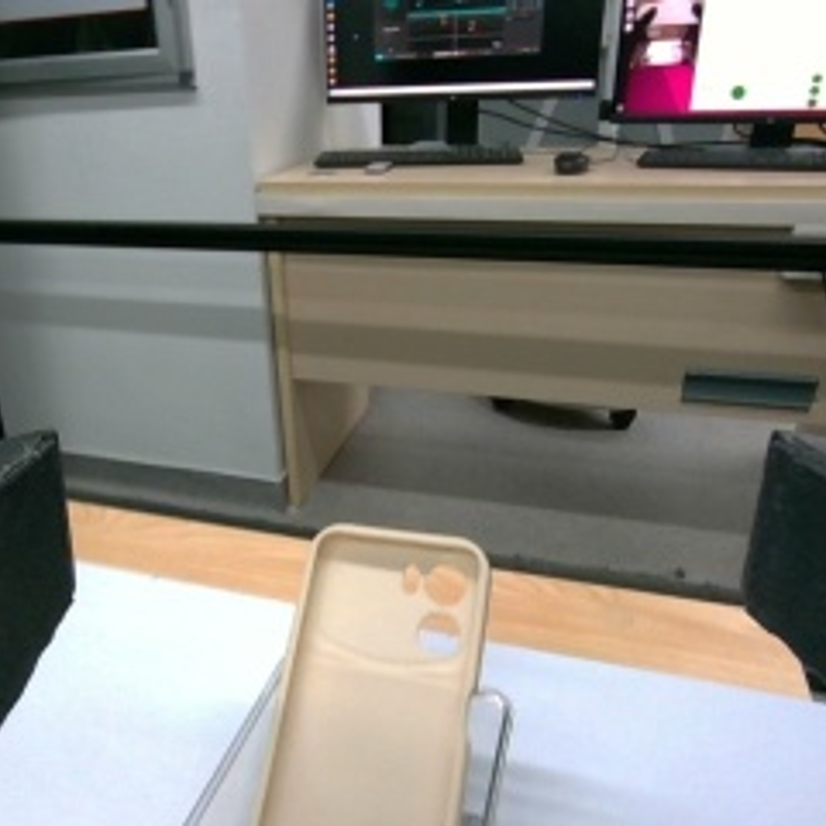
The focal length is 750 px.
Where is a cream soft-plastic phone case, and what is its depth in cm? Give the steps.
Location: (369, 748)
Edges: (287, 671), (468, 695)
Size in pixels = √((468 − 287)² + (695 − 671)²) = 183 px
Physical size ≈ 7.7 cm
Distance from the camera = focal length × physical size / size in pixels = 750 × 7.7 / 183 = 31.6 cm
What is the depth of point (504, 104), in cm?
177.1
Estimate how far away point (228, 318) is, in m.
1.60
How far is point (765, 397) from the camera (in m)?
1.33
